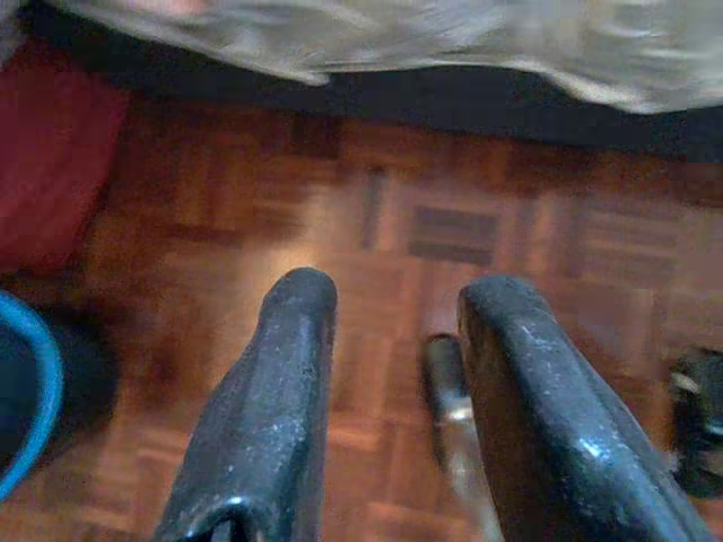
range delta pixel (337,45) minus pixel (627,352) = -9.7 in.
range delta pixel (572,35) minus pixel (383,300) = -12.6 in.
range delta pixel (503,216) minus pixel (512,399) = 23.9 in.
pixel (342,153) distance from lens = 27.4 in.
